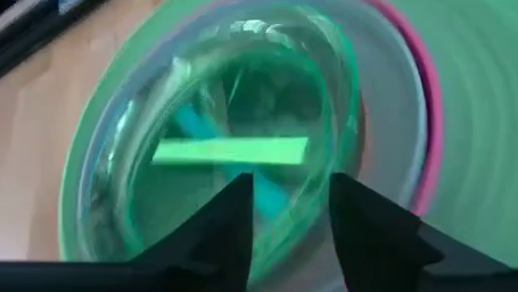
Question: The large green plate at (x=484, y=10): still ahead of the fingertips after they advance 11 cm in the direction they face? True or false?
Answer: false

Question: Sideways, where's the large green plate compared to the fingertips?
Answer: right 9.7 cm

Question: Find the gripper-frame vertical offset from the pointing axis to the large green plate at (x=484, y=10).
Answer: up 4.7 cm

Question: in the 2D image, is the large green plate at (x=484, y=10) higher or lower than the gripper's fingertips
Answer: higher

